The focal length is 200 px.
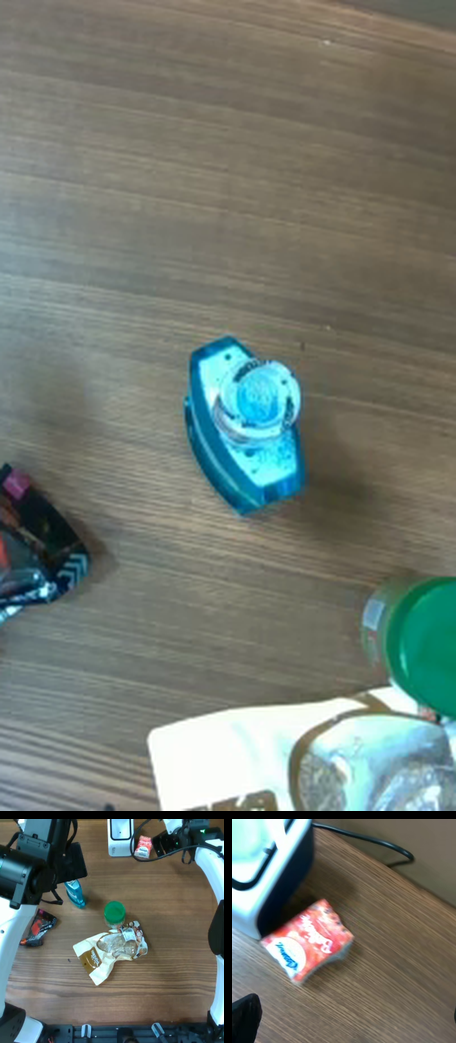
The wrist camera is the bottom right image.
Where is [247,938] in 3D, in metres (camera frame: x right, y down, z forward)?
(-0.097, 0.007, 0.212)

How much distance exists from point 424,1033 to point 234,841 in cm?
24.3

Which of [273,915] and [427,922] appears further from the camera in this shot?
[427,922]

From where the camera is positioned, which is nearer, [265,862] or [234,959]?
[265,862]

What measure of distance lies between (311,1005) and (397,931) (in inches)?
4.73

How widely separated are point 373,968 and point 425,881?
0.128 meters

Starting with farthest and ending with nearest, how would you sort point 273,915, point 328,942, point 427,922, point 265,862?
1. point 427,922
2. point 273,915
3. point 328,942
4. point 265,862

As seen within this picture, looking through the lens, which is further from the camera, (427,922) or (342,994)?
(427,922)

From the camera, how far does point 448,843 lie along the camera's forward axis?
7.48 inches

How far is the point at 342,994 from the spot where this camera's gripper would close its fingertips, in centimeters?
11.4

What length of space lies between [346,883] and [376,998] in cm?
13.3

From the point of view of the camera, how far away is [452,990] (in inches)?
8.44

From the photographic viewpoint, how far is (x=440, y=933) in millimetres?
231

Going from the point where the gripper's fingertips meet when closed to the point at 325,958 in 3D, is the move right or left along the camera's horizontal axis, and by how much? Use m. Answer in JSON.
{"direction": "left", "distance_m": 0.023}

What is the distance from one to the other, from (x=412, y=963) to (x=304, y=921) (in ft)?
0.408

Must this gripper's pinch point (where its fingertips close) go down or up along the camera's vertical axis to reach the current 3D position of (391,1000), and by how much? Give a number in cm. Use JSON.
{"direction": "down", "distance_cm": 3.8}

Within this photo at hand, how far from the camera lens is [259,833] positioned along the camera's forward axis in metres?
0.156

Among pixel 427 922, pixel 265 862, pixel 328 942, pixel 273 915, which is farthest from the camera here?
pixel 427 922

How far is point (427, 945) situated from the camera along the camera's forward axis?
0.741 feet

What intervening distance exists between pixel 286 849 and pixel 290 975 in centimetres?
10.0

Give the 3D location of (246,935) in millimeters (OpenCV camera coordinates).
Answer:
(-99, 5, 212)

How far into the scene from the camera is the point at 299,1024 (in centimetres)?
19.4

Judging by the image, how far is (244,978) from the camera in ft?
0.660

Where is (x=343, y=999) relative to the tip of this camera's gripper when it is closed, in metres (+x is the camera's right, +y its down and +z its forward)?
(-0.007, 0.034, 0.109)

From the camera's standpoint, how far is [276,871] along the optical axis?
0.514 ft

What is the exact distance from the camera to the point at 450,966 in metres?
0.221

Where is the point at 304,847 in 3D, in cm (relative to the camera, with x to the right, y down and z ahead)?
(-3.4, -7.2, 17.6)
